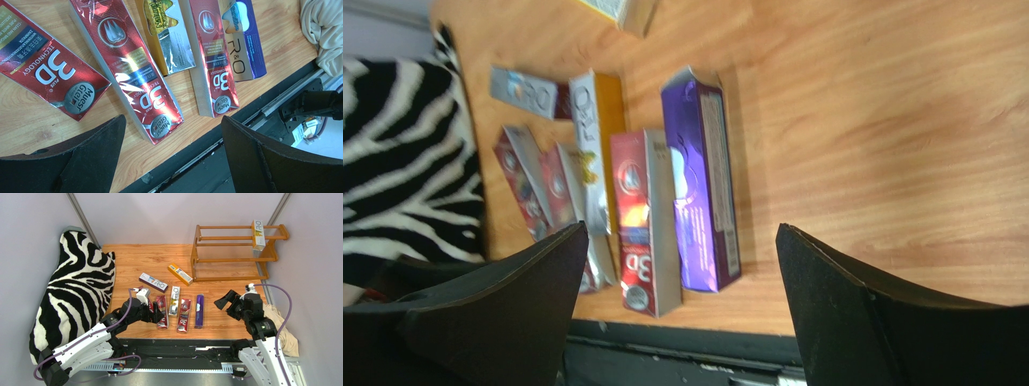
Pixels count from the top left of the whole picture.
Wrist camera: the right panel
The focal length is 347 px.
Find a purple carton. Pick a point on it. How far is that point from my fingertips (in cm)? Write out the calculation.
Where the fingertips would meet: pixel (680, 232), depth ≈ 14.9 cm
Purple carton: pixel (701, 177), depth ≈ 29.9 cm
Ahead = object depth - fingertip depth = 29.9 - 14.9 = 15.0 cm
Right of the fingertips ≈ 1.8 cm
Down from the fingertips ≈ -3.0 cm
Total distance = sqrt(ahead^2 + right^2 + down^2) = sqrt(15.0^2 + 1.8^2 + (-3.0)^2) = 15.4 cm
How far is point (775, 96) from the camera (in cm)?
30.2
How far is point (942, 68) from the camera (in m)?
0.229
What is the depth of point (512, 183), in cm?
53.3
